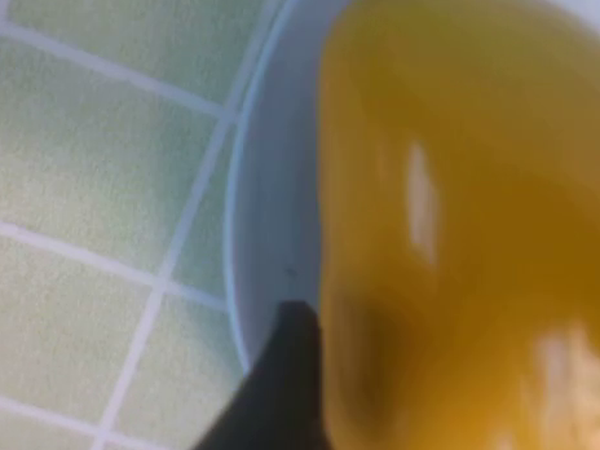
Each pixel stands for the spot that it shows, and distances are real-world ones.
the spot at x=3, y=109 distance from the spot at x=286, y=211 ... 2.4 in
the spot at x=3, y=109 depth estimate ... 6.1 in
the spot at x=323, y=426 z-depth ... 3.2 in
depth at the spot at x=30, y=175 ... 6.2 in
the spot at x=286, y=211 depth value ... 6.3 in
